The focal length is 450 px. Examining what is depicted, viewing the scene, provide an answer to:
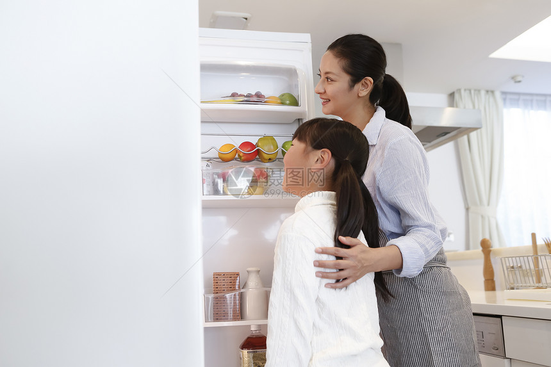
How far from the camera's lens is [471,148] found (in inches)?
139

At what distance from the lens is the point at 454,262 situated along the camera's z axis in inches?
93.4

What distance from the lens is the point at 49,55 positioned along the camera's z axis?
0.76 feet

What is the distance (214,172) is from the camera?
1.37 metres

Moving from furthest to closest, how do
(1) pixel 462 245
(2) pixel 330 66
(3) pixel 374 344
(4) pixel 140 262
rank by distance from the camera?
(1) pixel 462 245 > (2) pixel 330 66 > (3) pixel 374 344 > (4) pixel 140 262

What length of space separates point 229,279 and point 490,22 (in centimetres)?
219

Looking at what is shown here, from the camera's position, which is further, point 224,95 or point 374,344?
point 224,95

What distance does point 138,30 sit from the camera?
24 cm

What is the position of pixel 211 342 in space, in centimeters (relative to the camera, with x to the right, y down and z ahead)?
(-20, 49, 139)

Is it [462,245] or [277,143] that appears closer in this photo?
[277,143]

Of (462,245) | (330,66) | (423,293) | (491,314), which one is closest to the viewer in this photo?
(423,293)

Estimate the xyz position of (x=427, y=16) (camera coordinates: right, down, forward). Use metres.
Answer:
(0.83, -0.91, 2.45)

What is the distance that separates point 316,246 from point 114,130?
0.53 m

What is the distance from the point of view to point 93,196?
23 centimetres

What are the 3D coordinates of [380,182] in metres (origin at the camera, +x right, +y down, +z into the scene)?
(0.21, 0.00, 0.88)

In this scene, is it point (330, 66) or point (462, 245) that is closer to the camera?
point (330, 66)

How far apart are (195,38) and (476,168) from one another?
3612mm

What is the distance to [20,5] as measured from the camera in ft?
0.77

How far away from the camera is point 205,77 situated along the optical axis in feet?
5.07

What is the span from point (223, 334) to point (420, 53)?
2.28 m

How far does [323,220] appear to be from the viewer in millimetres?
763

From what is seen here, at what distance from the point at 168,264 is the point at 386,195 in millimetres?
702

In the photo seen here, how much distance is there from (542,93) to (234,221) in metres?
3.33
